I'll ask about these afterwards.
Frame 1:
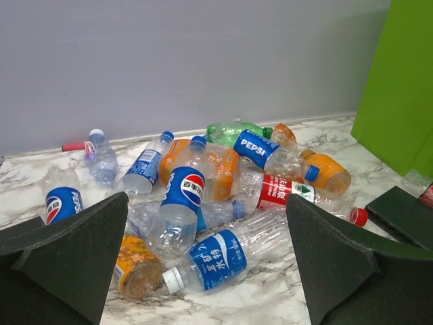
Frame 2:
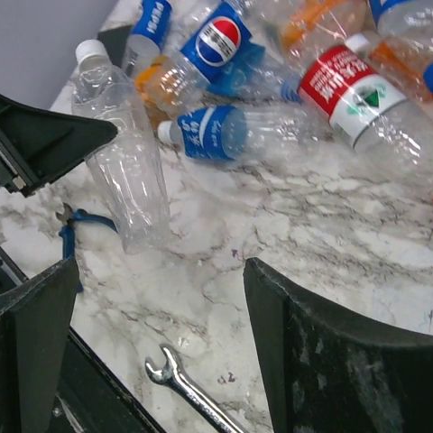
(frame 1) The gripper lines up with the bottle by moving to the left.
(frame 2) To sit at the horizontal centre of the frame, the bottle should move right.
